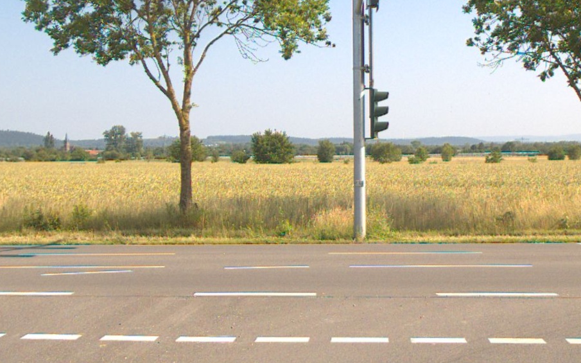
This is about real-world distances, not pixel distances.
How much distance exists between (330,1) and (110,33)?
7.79 meters

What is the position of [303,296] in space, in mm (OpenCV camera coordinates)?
(170, 1323, 12552)

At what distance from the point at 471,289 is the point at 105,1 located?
24717mm

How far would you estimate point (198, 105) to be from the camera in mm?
33664

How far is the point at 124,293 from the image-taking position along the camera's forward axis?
42.6ft

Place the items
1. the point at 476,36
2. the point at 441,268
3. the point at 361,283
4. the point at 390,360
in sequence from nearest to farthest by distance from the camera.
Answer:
the point at 390,360, the point at 361,283, the point at 441,268, the point at 476,36

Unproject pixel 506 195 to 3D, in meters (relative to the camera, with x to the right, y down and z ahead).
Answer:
(8.05, 0.51, 38.25)

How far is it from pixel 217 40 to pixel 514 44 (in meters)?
11.6

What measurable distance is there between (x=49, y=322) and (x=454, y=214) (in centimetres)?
2653

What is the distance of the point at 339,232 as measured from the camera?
83.8ft

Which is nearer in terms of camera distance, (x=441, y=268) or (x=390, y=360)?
(x=390, y=360)

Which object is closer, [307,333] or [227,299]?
[307,333]

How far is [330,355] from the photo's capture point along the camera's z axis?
27.6 ft

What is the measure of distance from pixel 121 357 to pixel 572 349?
373cm

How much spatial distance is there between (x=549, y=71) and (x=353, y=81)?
1533cm

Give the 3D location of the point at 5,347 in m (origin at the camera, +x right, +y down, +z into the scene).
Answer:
(-2.38, 1.32, 8.85)

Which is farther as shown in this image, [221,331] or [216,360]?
[221,331]

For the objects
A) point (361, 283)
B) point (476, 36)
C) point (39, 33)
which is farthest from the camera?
point (476, 36)

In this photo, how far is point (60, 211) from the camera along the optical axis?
109ft

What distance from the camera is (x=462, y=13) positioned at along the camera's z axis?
3518cm

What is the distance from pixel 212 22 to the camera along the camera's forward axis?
3269 centimetres

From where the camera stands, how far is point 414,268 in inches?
637

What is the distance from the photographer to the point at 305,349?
345 inches
